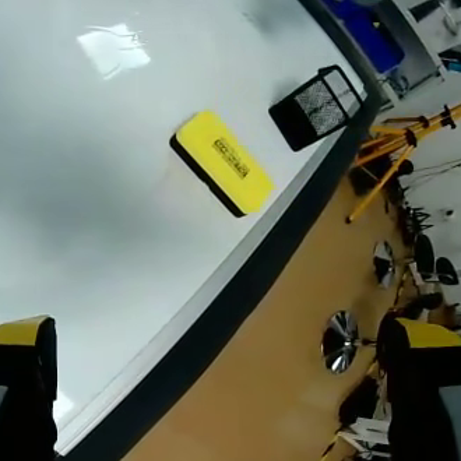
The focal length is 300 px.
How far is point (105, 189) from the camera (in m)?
0.235
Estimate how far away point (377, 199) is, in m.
2.158
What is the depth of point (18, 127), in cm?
20.2
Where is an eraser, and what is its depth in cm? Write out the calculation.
Pixel: (222, 162)
Endpoints: (187, 121), (262, 209)
Size in pixels = √((262 − 187)² + (209 − 121)²) = 116 px
Real size ≈ 11.3 cm
Depth = focal length × real size / size in pixels = 300 × 11.3 / 116 = 29.2 cm
